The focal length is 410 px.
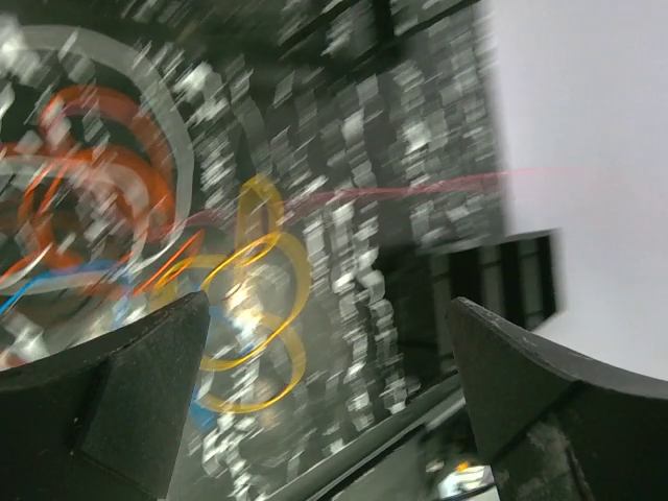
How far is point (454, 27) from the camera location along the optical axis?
0.63m

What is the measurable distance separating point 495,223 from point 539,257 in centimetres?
9.4

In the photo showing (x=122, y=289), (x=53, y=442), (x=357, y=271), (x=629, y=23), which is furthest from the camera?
(x=629, y=23)

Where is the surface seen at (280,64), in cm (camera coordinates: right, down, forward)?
(-5.5, -19.0, 40.5)

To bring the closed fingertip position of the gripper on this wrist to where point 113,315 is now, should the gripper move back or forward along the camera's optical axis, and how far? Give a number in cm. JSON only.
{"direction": "forward", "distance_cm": 14.6}

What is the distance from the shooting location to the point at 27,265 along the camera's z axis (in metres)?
0.26

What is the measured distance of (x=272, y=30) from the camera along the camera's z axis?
1.312 feet

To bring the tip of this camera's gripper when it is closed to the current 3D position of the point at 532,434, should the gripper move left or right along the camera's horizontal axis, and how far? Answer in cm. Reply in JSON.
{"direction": "right", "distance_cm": 4.6}

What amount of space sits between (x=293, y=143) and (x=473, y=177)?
355 millimetres

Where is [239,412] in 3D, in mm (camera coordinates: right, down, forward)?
(-85, 140, 359)

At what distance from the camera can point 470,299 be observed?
0.55m

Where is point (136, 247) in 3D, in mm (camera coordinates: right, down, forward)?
(-151, -5, 307)

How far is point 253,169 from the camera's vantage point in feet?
1.24

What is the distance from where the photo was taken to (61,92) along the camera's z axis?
0.28m

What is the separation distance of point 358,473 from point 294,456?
3.91 inches

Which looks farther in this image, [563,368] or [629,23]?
[629,23]

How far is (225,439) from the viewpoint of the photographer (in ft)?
1.15

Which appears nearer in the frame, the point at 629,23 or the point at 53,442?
the point at 53,442

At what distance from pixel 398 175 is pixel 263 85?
20.8 centimetres

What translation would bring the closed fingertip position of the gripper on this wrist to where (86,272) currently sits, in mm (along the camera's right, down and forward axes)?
(-174, -6, 135)

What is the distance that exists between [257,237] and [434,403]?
356mm

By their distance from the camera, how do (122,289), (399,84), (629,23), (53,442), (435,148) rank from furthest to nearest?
(629,23) > (435,148) > (399,84) > (122,289) > (53,442)

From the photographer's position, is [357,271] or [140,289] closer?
[140,289]

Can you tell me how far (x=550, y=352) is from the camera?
0.10 m

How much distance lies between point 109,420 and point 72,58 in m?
0.30

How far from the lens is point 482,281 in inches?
20.98

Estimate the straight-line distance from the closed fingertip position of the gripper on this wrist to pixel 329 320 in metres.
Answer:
0.29
